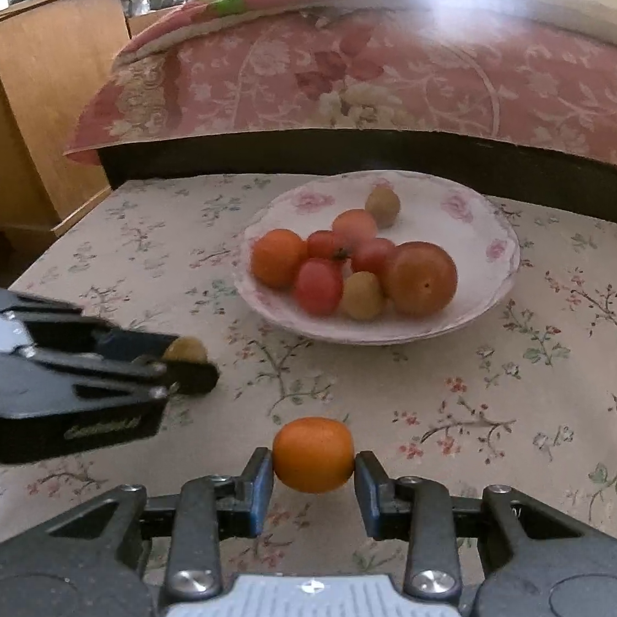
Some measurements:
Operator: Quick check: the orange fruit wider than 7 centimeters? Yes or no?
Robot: no
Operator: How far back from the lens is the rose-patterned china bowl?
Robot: about 19.4 centimeters
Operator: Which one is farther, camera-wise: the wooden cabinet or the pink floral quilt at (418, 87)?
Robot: the wooden cabinet
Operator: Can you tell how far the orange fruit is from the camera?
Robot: about 13.4 centimeters
